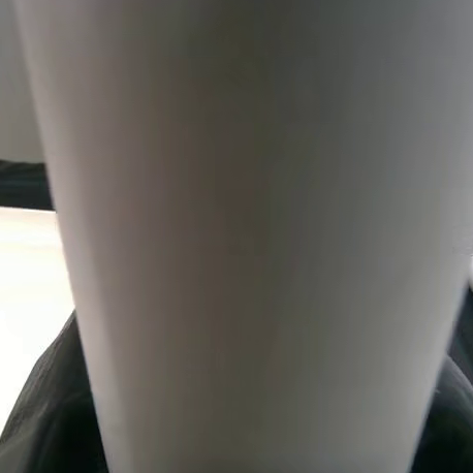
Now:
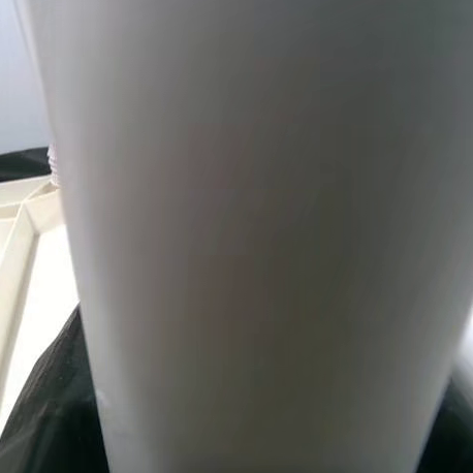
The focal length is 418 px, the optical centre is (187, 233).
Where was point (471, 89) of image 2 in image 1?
out of view
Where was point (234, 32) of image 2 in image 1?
out of view
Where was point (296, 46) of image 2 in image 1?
out of view
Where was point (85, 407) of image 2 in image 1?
on the gripper
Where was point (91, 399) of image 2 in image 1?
on the gripper
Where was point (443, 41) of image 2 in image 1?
out of view
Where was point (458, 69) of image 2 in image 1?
out of view
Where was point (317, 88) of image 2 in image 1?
out of view
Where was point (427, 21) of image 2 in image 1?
out of view
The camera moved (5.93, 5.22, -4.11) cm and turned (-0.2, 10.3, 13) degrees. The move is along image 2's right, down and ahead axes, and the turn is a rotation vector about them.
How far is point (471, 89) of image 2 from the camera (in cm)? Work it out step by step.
Same point in image 1: out of view, so can't triangulate
Depth ~ 4.3 cm
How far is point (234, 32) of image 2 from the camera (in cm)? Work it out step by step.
Same point in image 1: out of view, so can't triangulate
Depth ~ 4.0 cm
